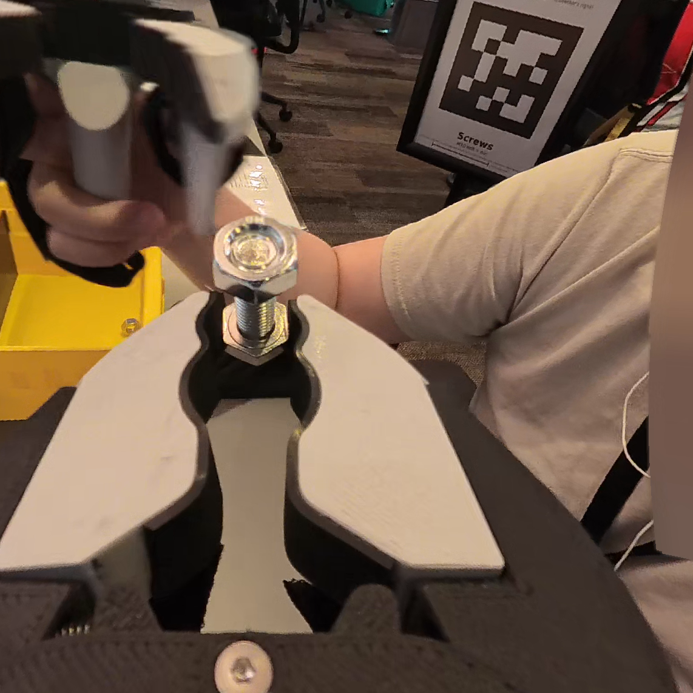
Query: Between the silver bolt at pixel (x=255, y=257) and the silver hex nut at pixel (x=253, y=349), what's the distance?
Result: approx. 3.3 cm
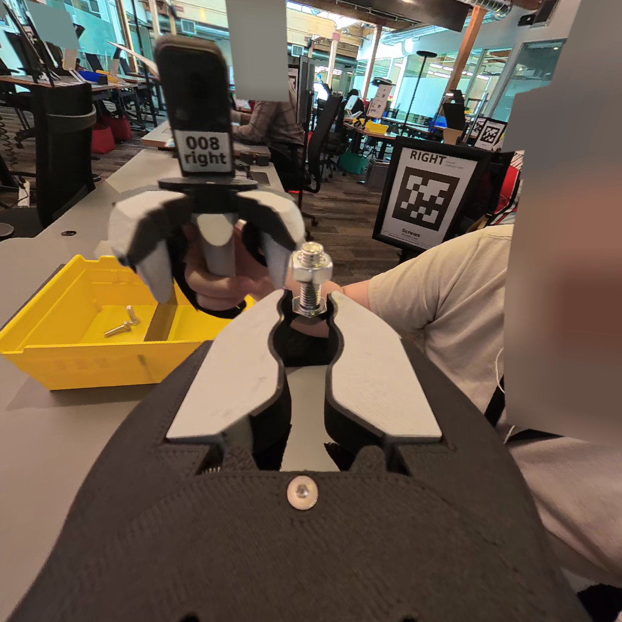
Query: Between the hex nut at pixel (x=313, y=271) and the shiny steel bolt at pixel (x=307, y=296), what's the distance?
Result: approx. 1.4 cm
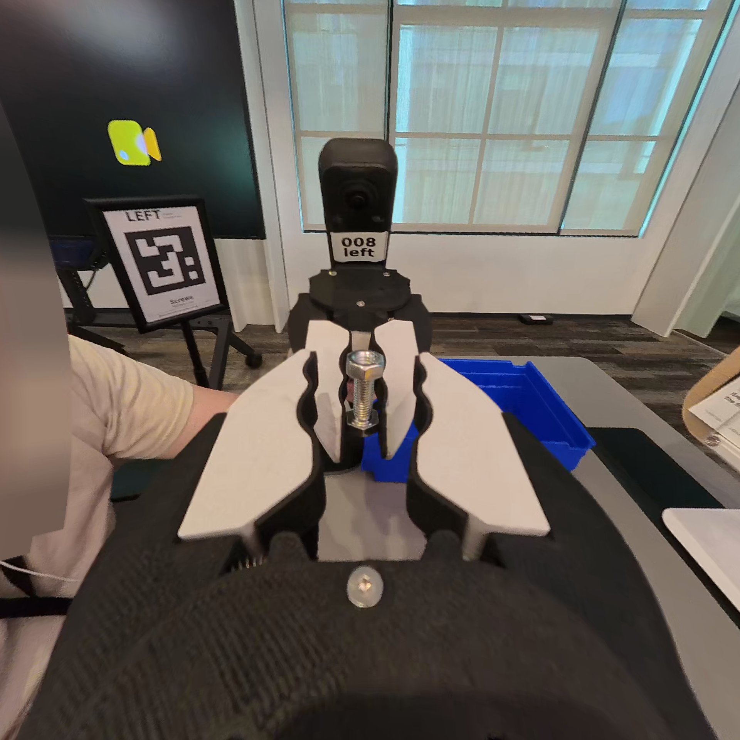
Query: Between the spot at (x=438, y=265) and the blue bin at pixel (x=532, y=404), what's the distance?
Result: approx. 254.7 cm
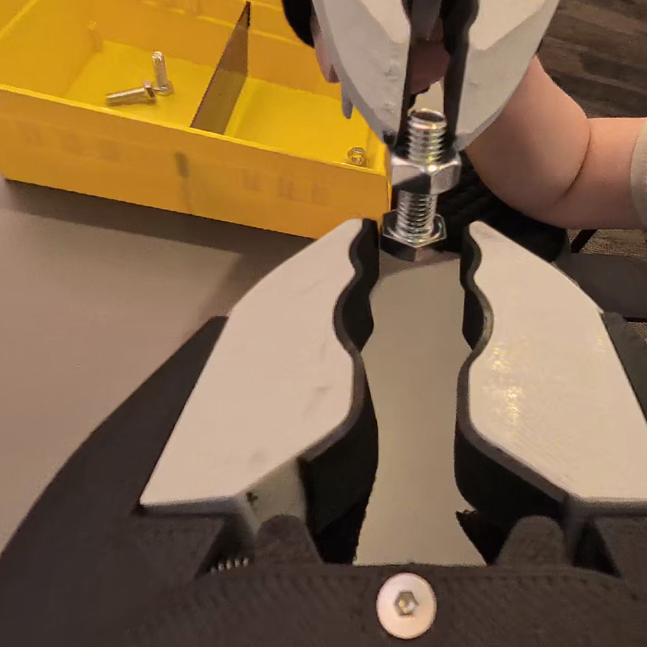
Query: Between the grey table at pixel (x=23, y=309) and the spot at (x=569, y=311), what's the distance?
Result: approx. 36.4 cm
